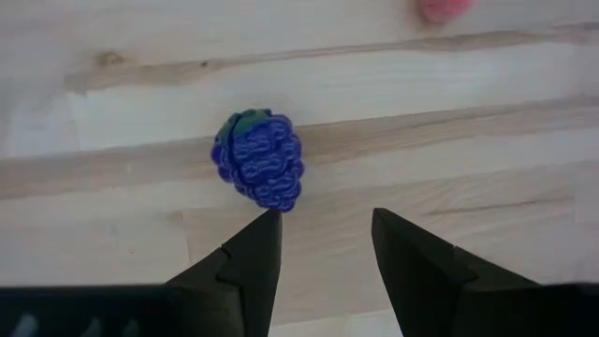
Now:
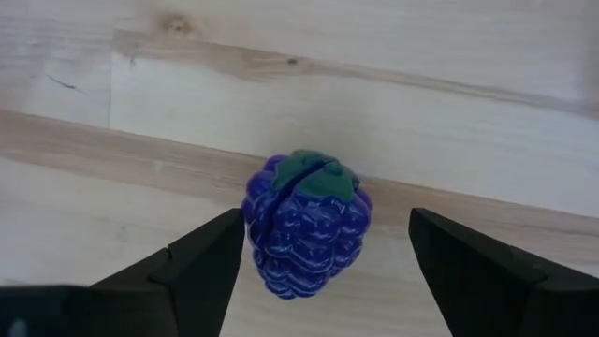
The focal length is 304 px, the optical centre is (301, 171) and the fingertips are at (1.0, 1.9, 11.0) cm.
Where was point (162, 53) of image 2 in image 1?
[106, 83]
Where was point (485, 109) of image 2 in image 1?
[344, 62]
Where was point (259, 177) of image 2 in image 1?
[215, 148]
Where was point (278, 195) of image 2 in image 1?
[228, 145]
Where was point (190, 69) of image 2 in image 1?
[132, 89]
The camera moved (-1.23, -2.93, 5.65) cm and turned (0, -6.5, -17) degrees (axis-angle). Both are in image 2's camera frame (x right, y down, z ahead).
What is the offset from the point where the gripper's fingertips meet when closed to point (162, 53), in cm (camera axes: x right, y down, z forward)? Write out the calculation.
In image 1: (106, 83)
Lens distortion: small
Corrected for the turn = (106, 83) rotated by (0, 6.5, 17) degrees = (182, 43)
Disparity in x = 182 - 162 = 20 px
Pixels from centre = 182 - 301 = -119 px
Depth = (focal length * move right - pixels from centre * move ahead) / disparity = (304 * (-1.23) - (-119) * 5.65) / 20 = (-373.92 - (-672.35)) / 20 = 298.43 / 20 = 14.9 cm
Right of the camera = (x - centre x) * depth / focal length = (162 - 301) * 14.9 / 304 = -6.8 cm
Down from the camera = (y - centre y) * depth / focal length = (53 - 171) * 14.9 / 304 = -5.8 cm
Offset = (right, down, depth) - fingertips = (-6.8, -5.8, 14.9) - (1.0, 1.9, 11.0) = (-7.8, -7.7, 3.9) cm
Would closing now pinch that exact spot? no
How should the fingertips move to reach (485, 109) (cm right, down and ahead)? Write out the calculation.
In image 1: (344, 62)
Lens distortion: small
Corrected for the turn = (344, 62) rotated by (0, 6.5, 17) degrees = (411, 82)
Disparity in x = 411 - 485 = -74 px
Pixels from centre = 411 - 301 = 110 px
Depth = (focal length * move right - pixels from centre * move ahead) / disparity = (304 * (-1.23) - 110 * 5.65) / (-74) = (-373.92 - 621.5) / (-74) = -995.42 / (-74) = 13.5 cm
Right of the camera = (x - centre x) * depth / focal length = (485 - 301) * 13.5 / 304 = 8.2 cm
Down from the camera = (y - centre y) * depth / focal length = (109 - 171) * 13.5 / 304 = -2.8 cm
Offset = (right, down, depth) - fingertips = (8.2, -2.8, 13.5) - (1.0, 1.9, 11.0) = (7.2, -4.7, 2.5) cm
Would closing now pinch that exact spot? no
